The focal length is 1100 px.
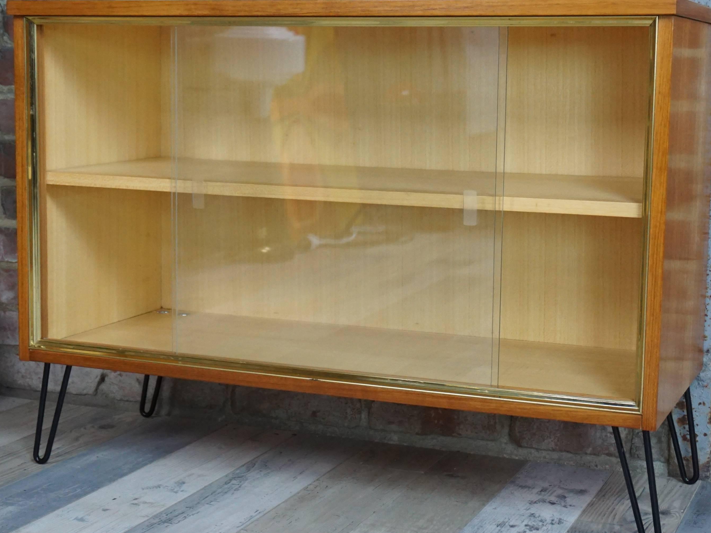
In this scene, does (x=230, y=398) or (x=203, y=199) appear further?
(x=230, y=398)

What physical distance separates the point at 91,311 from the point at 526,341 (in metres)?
0.77

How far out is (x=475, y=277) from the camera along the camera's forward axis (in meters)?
1.66

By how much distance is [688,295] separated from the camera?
5.69 ft

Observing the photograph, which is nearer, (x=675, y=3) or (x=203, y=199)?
(x=675, y=3)

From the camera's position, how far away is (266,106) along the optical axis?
1.73 metres

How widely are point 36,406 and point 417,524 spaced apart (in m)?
0.99

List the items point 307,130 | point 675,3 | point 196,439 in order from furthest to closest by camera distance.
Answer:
1. point 196,439
2. point 307,130
3. point 675,3

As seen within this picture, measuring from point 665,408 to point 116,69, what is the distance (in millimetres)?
1086

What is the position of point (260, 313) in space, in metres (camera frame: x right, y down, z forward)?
(-0.16, 0.08, 1.81)

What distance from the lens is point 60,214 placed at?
1.92 m

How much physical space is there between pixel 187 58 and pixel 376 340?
54cm

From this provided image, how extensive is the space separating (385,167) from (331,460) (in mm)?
636

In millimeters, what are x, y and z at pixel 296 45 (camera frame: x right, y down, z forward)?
(-90, -341, 1687)

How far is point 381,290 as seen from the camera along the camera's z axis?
174 cm

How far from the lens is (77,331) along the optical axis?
196cm

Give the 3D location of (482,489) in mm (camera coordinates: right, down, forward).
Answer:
(218, 380, 1889)

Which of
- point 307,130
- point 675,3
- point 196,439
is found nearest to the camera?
point 675,3

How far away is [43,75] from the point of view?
1.86 metres

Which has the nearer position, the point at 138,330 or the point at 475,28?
the point at 475,28

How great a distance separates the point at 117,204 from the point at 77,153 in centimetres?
11

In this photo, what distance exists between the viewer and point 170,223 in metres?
1.85

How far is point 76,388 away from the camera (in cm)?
239
